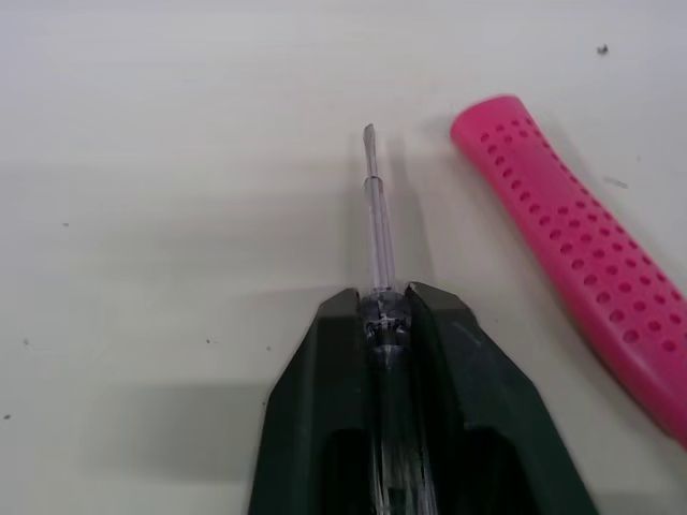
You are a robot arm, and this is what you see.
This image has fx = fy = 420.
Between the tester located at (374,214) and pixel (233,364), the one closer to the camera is pixel (233,364).
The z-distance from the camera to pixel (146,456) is 9 centimetres.
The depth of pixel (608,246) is 10 centimetres.
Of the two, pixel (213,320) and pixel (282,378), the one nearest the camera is pixel (282,378).
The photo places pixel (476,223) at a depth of 11 centimetres.
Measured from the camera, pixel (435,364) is 7 centimetres away.
